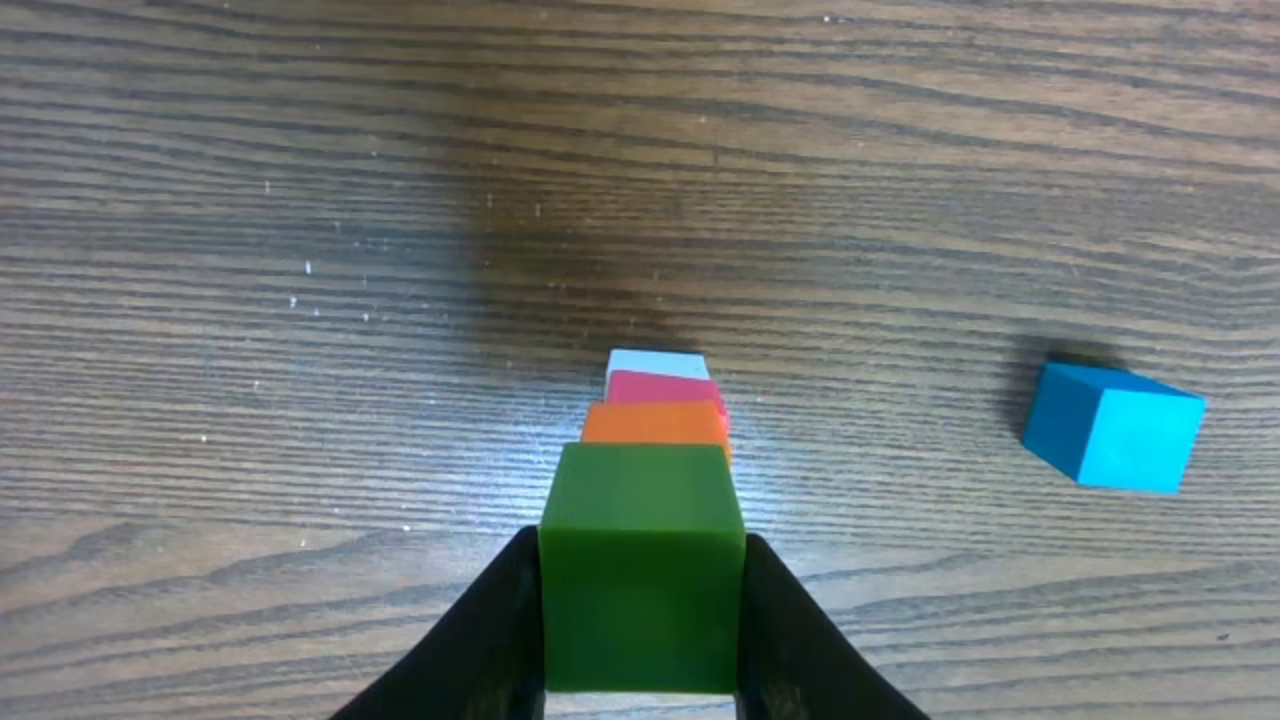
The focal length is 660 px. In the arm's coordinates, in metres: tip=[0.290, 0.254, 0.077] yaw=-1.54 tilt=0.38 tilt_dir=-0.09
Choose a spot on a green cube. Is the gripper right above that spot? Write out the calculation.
Green cube: at (643, 537)
Going straight down, the gripper lands at: (643, 560)
Error right in the image ≈ 0.000 m
Error up in the image ≈ 0.010 m
Image right, in the arm's axes = (cos(yaw), sin(yaw)) = (cos(-1.54), sin(-1.54)) = (0.031, -1.000)
Image up, in the arm's axes = (-sin(yaw), cos(yaw)) = (1.000, 0.031)
Move = error right × image right + error up × image up = 0.000 × (0.031, -1.000) + 0.010 × (1.000, 0.031) = (0.010, 0.000) m
Target = tip + move = (0.290, 0.254) + (0.010, 0.000) = (0.300, 0.254) m
Length of the move = √(0.010² + 0.000²) = 0.010 m
Lined up (within 0.02 m)? 0.010 < 0.02, so yes
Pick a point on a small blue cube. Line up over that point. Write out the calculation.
Small blue cube: at (1113, 427)
Going straight down, the gripper lands at: (643, 560)
Error right in the image ≈ 0.115 m
Error up in the image ≈ -0.002 m
Image right, in the arm's axes = (cos(yaw), sin(yaw)) = (cos(-1.54), sin(-1.54)) = (0.031, -1.000)
Image up, in the arm's axes = (-sin(yaw), cos(yaw)) = (1.000, 0.031)
Move = error right × image right + error up × image up = 0.115 × (0.031, -1.000) + (-0.002) × (1.000, 0.031) = (0.002, -0.115) m
Target = tip + move = (0.290, 0.254) + (0.002, -0.115) = (0.292, 0.139) m
Length of the move = √(0.002² + (-0.115)²) = 0.115 m
Already lined up (within 0.02 m)? 0.115 ≥ 0.02, so no
